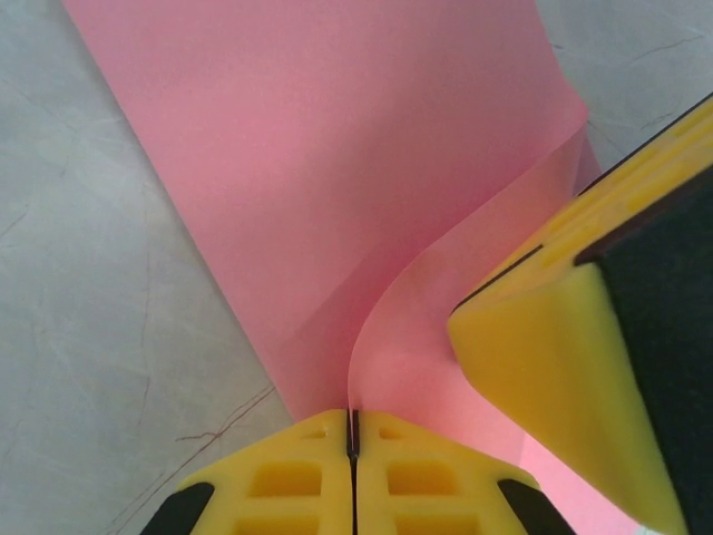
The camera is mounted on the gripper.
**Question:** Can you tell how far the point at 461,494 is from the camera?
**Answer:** 6.1 centimetres

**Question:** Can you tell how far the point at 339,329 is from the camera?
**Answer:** 9.3 centimetres

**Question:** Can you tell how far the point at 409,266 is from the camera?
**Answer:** 9.6 centimetres

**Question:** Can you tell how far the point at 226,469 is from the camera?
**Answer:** 6.6 centimetres

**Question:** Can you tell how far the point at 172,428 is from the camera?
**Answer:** 8.6 centimetres

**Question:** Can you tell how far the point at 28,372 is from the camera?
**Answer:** 7.9 centimetres

